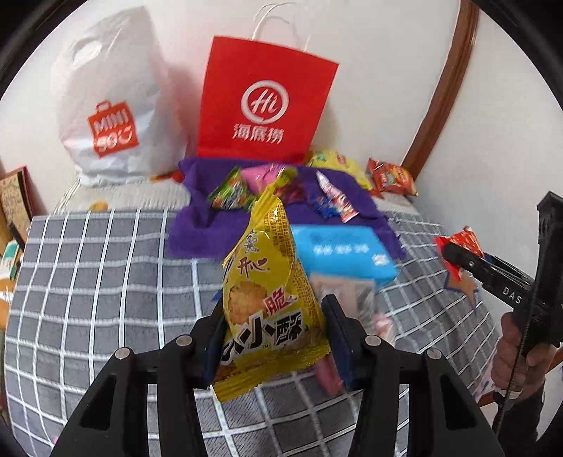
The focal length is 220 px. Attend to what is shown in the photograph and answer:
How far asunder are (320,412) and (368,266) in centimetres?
16.8

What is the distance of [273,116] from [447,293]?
47.6 centimetres

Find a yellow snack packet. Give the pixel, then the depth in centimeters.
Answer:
[267, 299], 8.8 centimeters

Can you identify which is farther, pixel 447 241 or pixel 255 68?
pixel 255 68

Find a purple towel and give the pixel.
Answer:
(204, 229)

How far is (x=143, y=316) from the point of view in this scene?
18.3 centimetres

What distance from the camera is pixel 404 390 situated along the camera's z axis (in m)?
0.184

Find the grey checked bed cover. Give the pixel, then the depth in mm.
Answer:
(105,281), 191 mm

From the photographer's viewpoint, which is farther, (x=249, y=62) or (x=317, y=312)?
(x=249, y=62)

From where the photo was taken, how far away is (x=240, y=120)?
347 millimetres

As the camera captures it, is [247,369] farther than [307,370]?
No

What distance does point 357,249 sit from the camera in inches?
9.85

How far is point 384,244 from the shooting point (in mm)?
341

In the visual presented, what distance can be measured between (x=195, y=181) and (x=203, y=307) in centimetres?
19.8

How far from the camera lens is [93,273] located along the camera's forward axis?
191 mm

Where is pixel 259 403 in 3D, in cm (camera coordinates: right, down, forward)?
(-1.6, 14.3, 15.5)

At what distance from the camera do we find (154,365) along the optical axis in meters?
0.065

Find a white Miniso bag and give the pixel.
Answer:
(108, 116)

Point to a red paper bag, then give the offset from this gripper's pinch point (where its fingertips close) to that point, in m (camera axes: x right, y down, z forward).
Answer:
[264,105], offset (-0.023, -0.286, 0.203)

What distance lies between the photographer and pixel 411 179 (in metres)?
0.603

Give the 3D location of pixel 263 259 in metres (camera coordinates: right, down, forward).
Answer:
(-0.006, 0.007, 0.093)

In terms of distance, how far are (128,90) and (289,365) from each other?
1.240 feet
